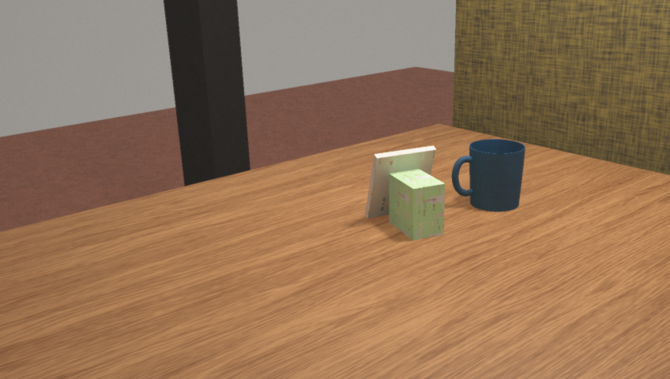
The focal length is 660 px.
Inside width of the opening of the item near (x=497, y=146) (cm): 8
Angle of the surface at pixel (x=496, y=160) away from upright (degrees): 2
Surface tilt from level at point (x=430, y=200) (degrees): 90
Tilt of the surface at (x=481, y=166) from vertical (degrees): 2
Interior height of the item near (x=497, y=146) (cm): 9
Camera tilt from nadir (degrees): 71
